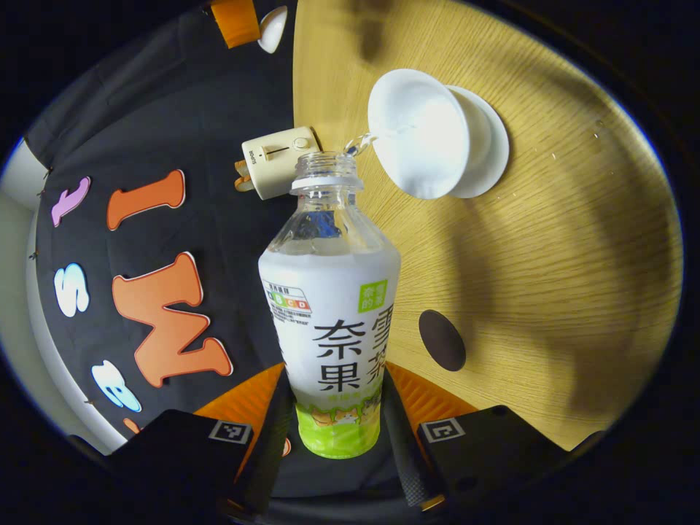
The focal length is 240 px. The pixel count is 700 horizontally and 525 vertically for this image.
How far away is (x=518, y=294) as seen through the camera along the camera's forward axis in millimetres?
148

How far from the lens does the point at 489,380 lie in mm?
199

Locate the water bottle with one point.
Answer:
[330, 306]

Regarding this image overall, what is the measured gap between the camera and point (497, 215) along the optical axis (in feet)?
0.48

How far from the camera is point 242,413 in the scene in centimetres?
7.3

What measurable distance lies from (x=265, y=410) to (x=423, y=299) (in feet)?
0.85

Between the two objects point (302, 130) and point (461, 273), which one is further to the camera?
point (302, 130)

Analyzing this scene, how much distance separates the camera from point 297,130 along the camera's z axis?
411 mm

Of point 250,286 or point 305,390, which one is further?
point 250,286

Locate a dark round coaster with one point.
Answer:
(442, 340)

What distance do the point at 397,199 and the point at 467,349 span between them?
22.5cm

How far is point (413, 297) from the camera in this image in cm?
32.7

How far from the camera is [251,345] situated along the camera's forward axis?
0.50 meters

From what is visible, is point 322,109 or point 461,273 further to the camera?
point 322,109

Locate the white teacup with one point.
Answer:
(424, 131)

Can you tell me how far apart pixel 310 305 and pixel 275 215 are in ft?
1.85

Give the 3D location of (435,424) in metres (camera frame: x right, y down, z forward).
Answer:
(0.034, 0.068, 0.062)

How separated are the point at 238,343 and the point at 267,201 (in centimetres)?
43.0

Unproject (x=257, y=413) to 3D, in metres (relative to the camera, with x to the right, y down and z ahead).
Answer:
(-0.039, 0.074, 0.075)

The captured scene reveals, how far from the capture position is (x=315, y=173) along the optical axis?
86 millimetres
